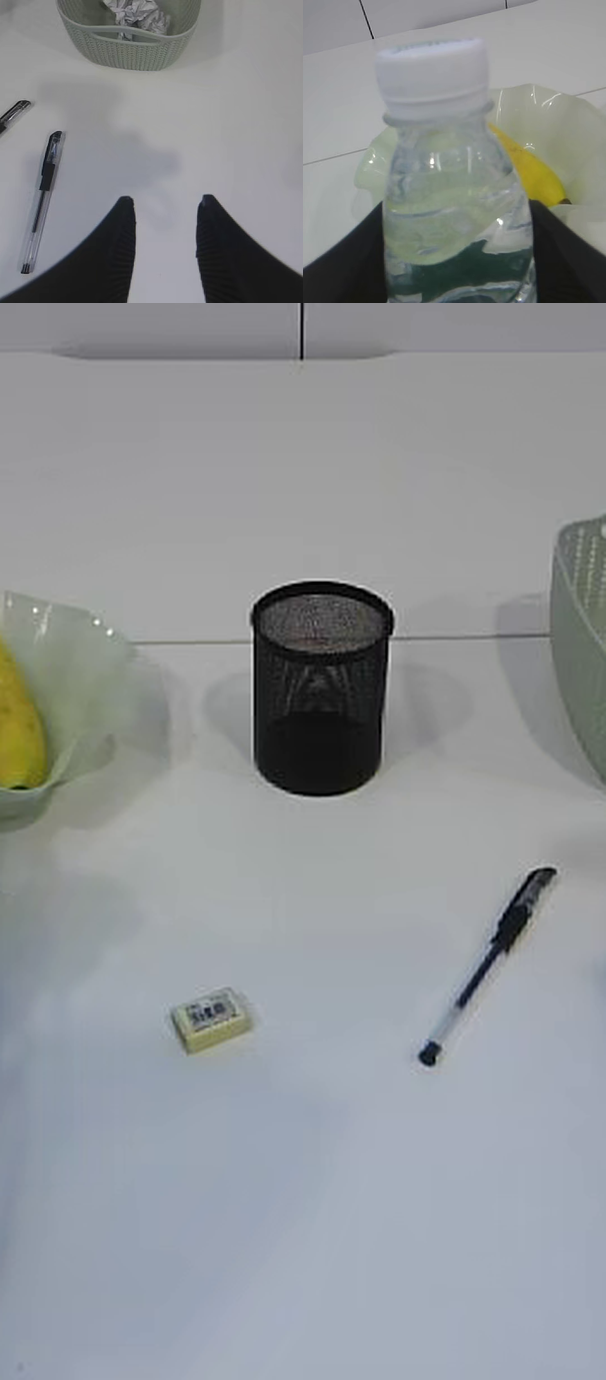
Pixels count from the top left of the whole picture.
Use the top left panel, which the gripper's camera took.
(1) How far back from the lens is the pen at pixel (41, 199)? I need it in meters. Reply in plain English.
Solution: I'd estimate 0.342m.
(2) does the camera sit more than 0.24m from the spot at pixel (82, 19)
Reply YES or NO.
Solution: YES
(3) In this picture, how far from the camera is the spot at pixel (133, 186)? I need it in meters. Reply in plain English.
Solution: About 0.354m from the camera.
